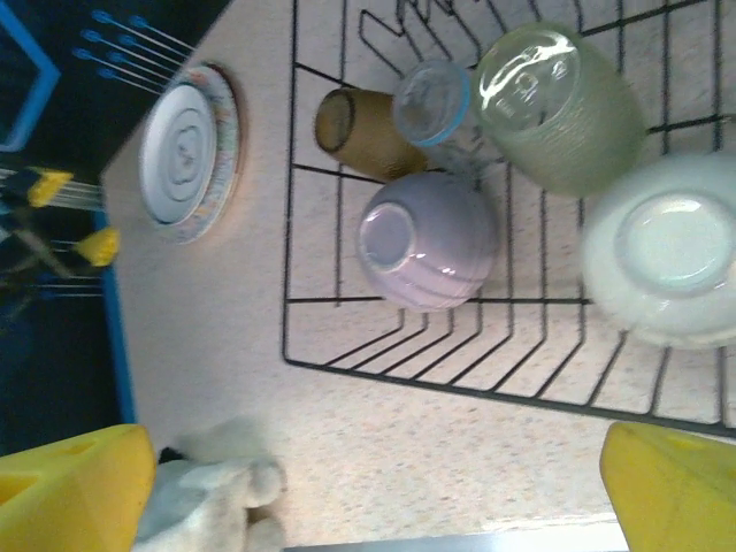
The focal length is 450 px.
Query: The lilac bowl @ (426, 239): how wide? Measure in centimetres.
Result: About 11 cm, judging by the image.
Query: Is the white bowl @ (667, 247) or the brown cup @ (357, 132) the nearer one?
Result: The white bowl.
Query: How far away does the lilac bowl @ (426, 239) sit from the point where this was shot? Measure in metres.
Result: Looks like 0.31 m.
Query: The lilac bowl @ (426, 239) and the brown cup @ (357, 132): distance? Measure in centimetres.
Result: approx 10 cm
